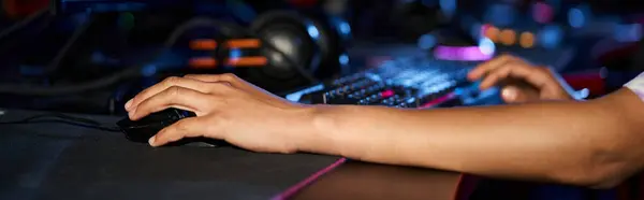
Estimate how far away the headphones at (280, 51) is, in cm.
113.3
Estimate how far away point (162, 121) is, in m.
0.635
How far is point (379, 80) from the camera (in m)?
0.890
